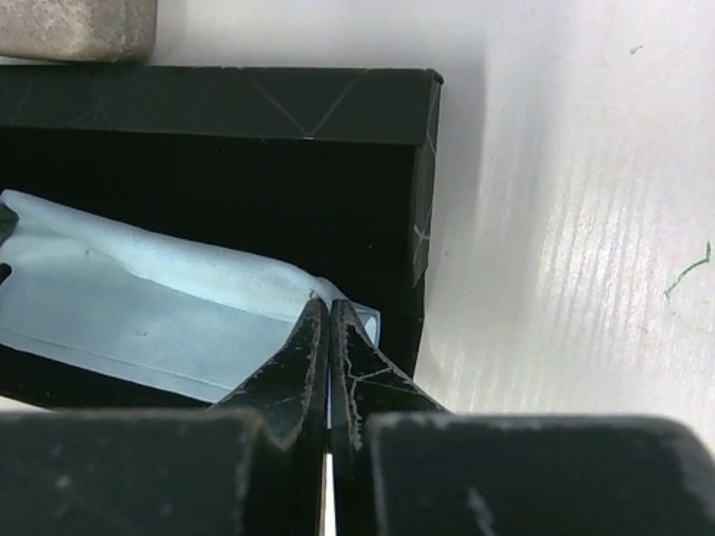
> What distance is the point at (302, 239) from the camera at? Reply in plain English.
I'd estimate 15.5 cm.
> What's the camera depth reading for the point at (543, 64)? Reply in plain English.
About 14.6 cm from the camera.
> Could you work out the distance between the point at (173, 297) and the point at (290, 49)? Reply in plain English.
Somewhere around 8.5 cm.
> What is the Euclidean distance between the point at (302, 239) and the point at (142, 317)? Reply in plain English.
roughly 6.5 cm
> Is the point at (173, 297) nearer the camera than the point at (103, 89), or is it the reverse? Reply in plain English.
the point at (103, 89)
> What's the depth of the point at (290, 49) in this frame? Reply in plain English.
16.2 cm, roughly.
